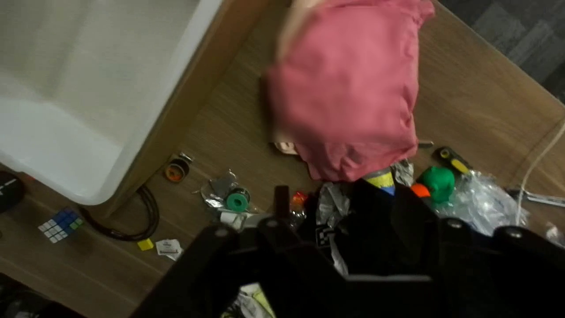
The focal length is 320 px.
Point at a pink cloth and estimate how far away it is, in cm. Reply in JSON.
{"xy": [348, 79], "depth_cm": 58.5}
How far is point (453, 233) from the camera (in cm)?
11.8
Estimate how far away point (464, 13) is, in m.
1.244
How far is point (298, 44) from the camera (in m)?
0.578
